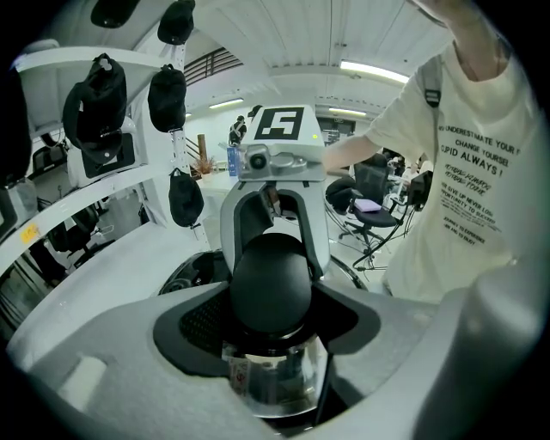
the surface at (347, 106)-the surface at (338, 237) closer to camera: the surface at (338, 237)
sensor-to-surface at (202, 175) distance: 1.14 metres
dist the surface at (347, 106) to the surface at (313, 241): 5.29 metres
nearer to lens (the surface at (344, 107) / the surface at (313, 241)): the surface at (313, 241)
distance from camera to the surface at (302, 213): 0.12 metres
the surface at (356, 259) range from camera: 1.33 metres
